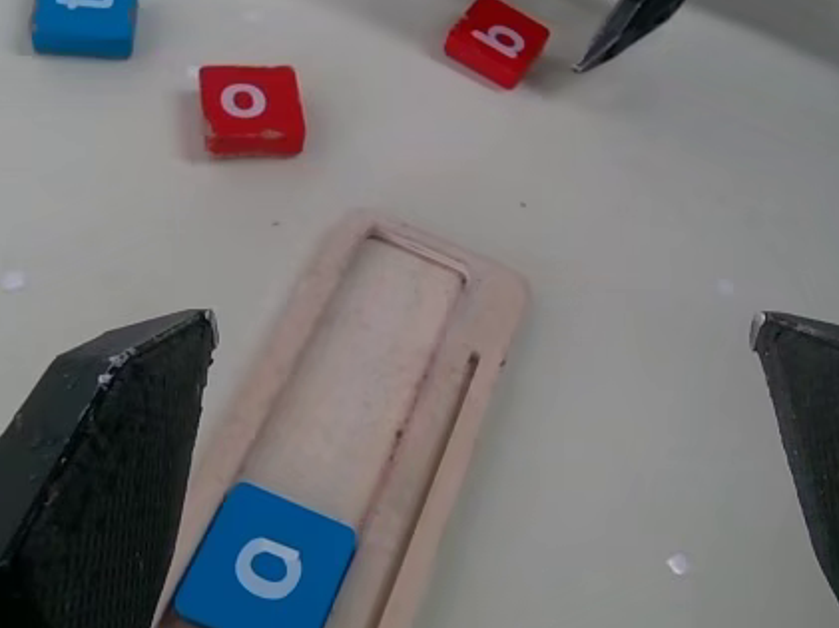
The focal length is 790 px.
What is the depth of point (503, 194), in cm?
24.8
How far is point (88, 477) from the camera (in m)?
0.067
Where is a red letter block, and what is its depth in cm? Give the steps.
Location: (497, 40)
Edges: (461, 20), (532, 62)
Size in pixels = sqrt((532 - 461)**2 + (62 - 20)**2) = 82 px
True size ~ 2.9 cm
Depth = focal length * true size / size in pixels = 790 * 2.9 / 82 = 27.9 cm
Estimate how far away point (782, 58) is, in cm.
32.0
